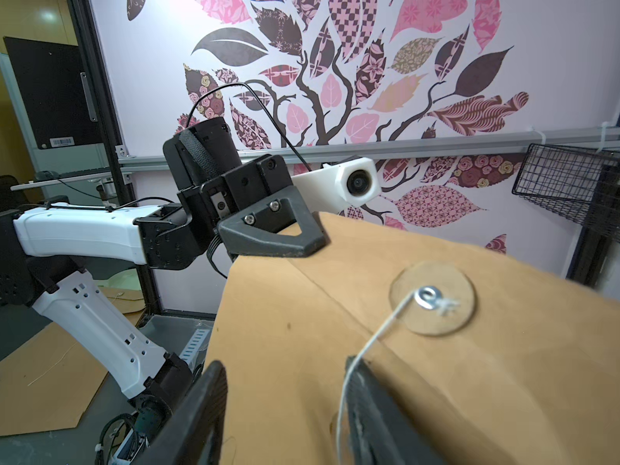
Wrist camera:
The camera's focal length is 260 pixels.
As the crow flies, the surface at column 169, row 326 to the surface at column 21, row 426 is 31.3 cm.
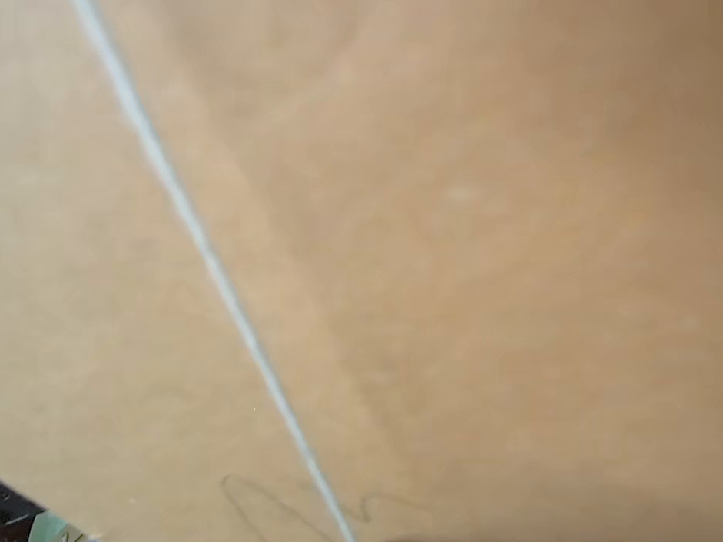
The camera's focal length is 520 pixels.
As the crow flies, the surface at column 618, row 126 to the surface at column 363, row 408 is 4.7 cm.
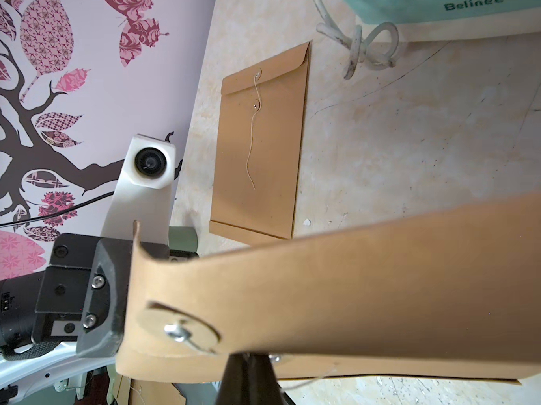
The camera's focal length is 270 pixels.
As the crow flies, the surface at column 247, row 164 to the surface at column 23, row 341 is 41.8 cm.
